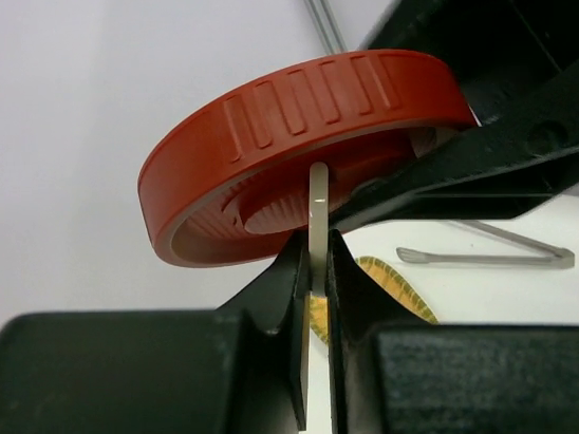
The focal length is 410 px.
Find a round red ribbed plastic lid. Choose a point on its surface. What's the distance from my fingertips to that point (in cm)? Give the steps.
Where the fingertips would meet: pixel (316, 239), depth ≈ 14.9 cm
Round red ribbed plastic lid: pixel (225, 181), depth ≈ 9.7 cm
Ahead = object depth - fingertip depth = 9.7 - 14.9 = -5.2 cm
Right of the fingertips ≈ -2.2 cm
Down from the fingertips ≈ -2.0 cm
Total distance = √(ahead² + right² + down²) = √((-5.2)² + (-2.2)² + (-2.0)²) = 6.0 cm
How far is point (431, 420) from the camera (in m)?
0.029
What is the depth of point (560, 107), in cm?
9.7
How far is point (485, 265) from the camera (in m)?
0.669
